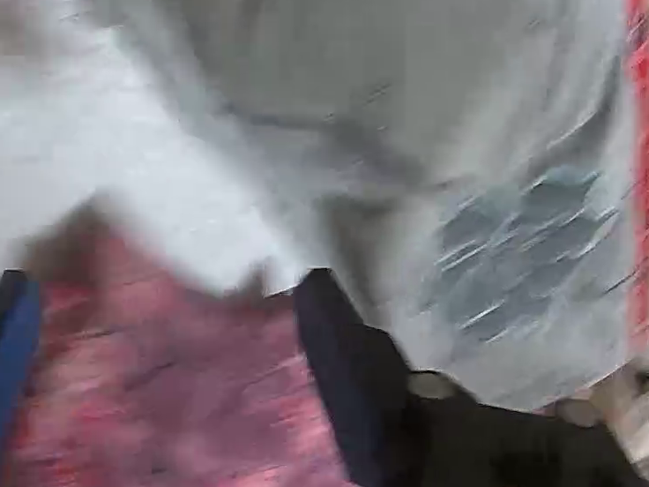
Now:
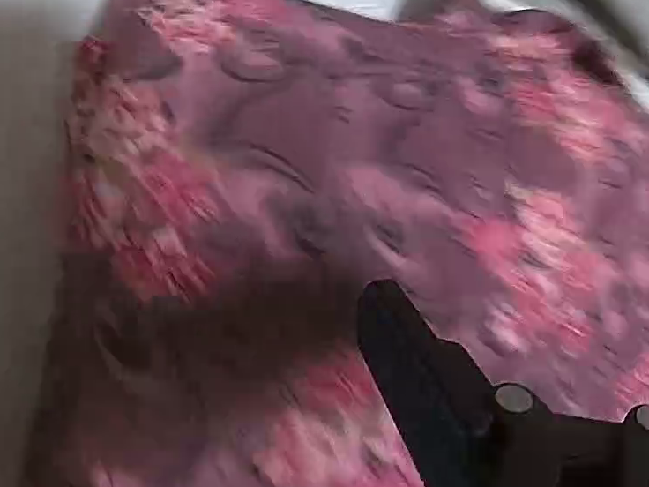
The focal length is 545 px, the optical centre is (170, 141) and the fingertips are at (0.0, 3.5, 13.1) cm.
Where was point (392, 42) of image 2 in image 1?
[230, 345]
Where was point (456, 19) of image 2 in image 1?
[272, 337]
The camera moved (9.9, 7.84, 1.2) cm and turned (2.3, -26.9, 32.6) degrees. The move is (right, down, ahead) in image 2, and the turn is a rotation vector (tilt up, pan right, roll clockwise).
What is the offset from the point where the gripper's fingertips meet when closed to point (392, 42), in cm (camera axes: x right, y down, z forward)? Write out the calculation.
Same point in image 1: (230, 345)
Lens distortion: noticeable, but triangulation still works here
Without the rotation = (230, 345) rotated by (-2.3, 26.9, -32.6) degrees = (663, 257)
Disparity in x = 663 - 392 = 271 px
Pixels from centre = 663 - 170 = 493 px
Depth = (focal length * move right - pixels from centre * move ahead) / disparity = (545 * 9.9 - 493 * 1.2) / 271 = (5395.5 - 591.6) / 271 = 4803.9 / 271 = 17.7 cm
Right of the camera: about 7.8 cm
Down from the camera: about -3.4 cm
From the fingertips = (right, down, depth) - fingertips = (7.8, -3.4, 17.7) - (0.0, 3.5, 13.1) = (7.8, -6.9, 4.6) cm
Between the fingers? no
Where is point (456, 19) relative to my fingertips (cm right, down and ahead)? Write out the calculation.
Same point in image 1: (272, 337)
Lens distortion: noticeable, but triangulation still works here
Without the rotation = (272, 337) rotated by (-2.3, 26.9, -32.6) degrees = (718, 223)
Disparity in x = 718 - 456 = 262 px
Pixels from centre = 718 - 170 = 548 px
Depth = (focal length * move right - pixels from centre * move ahead) / disparity = (545 * 9.9 - 548 * 1.2) / 262 = (5395.5 - 657.6) / 262 = 4737.9 / 262 = 18.1 cm
Right of the camera: about 10.7 cm
Down from the camera: about -4.6 cm
From the fingertips = (right, down, depth) - fingertips = (10.7, -4.6, 18.1) - (0.0, 3.5, 13.1) = (10.7, -8.1, 5.0) cm
Between the fingers? no
